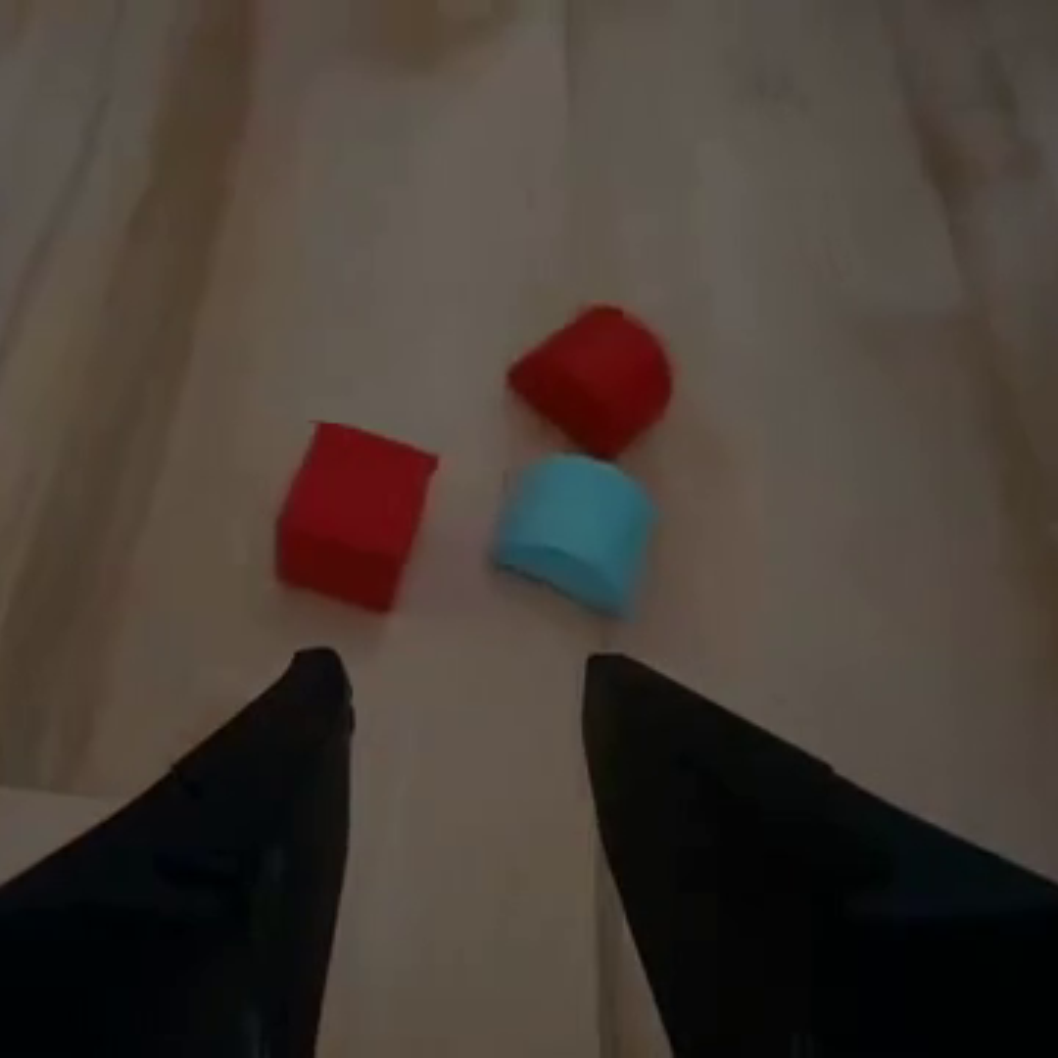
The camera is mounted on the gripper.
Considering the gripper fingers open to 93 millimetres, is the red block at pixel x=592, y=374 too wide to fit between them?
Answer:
No.
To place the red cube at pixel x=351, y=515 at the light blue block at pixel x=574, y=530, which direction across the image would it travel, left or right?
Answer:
Right.
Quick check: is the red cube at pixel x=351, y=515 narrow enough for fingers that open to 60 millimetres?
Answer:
Yes.
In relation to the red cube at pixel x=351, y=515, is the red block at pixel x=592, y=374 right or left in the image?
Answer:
Right.
